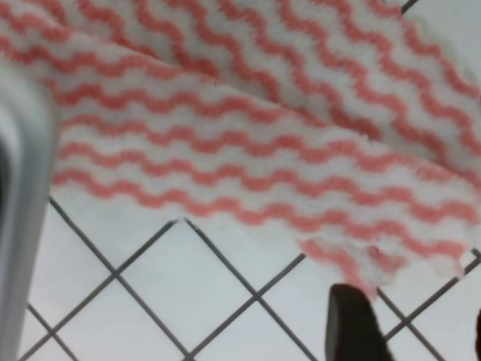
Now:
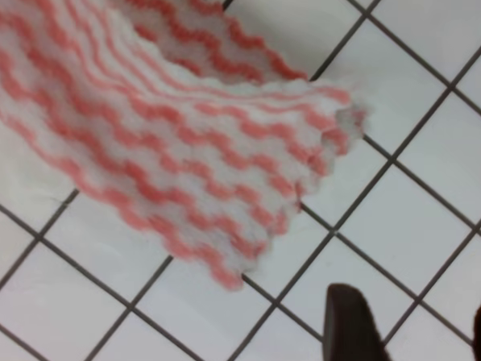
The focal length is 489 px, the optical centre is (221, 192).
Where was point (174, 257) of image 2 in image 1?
[306, 256]
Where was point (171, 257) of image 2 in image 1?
[303, 256]
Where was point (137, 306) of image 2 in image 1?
[263, 296]
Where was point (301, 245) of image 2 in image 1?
[443, 267]
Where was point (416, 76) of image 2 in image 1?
out of view
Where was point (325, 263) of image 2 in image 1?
[466, 290]
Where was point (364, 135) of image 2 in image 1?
out of view
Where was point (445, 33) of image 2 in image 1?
out of view
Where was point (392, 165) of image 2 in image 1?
out of view
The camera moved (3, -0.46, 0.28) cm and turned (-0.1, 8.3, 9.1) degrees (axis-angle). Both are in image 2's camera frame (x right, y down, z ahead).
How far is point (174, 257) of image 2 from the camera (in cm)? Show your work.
Same point in image 1: (306, 256)
Lens distortion: small
Without the rotation = (306, 256) rotated by (0.1, -8.3, -9.1) degrees = (243, 246)
Shift in x = 243 - 174 = 69 px
Pixels from centre = 243 - 221 = 22 px
Depth = (focal length * move right - pixels from centre * move ahead) / shift = (489 * 3 - 22 * 0.28) / 69 = (1467 - 6.16) / 69 = 1460.84 / 69 = 21.2 cm
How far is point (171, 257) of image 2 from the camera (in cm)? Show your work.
Same point in image 1: (303, 256)
Lens distortion: small
Without the rotation = (303, 256) rotated by (0.1, -8.3, -9.1) degrees = (241, 246)
Shift in x = 241 - 171 = 70 px
Pixels from centre = 241 - 221 = 20 px
Depth = (focal length * move right - pixels from centre * move ahead) / shift = (489 * 3 - 20 * 0.28) / 70 = (1467 - 5.6) / 70 = 1461.4 / 70 = 20.9 cm
